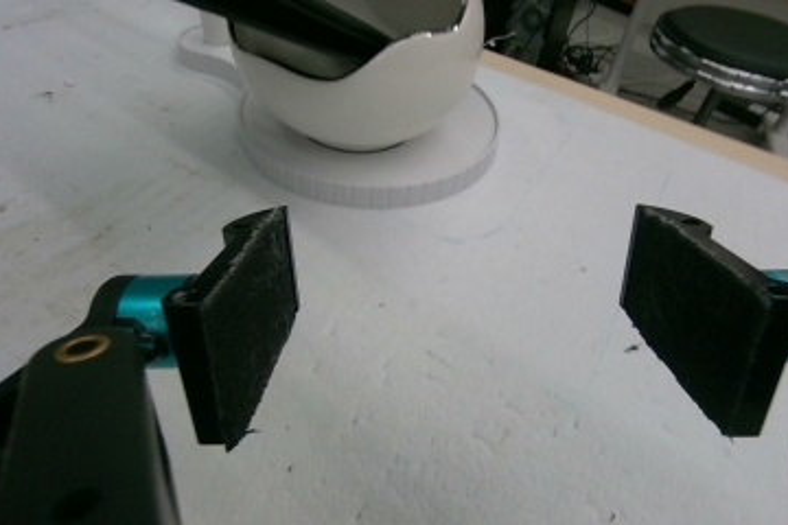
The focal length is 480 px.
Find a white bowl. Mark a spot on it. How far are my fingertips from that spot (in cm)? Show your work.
Where the fingertips would meet: at (459, 289), depth ≈ 11.2 cm
White bowl: at (362, 112), depth ≈ 23.0 cm
Forward = object depth - fingertip depth = 23.0 - 11.2 = 11.8 cm
Right of the fingertips ≈ -3.8 cm
Down from the fingertips ≈ -7.9 cm
Straight-line distance = sqrt(forward^2 + right^2 + down^2) = sqrt(11.8^2 + (-3.8)^2 + (-7.9)^2) = 14.7 cm
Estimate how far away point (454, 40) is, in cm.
22.0
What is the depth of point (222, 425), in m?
0.076
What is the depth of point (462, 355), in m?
0.204
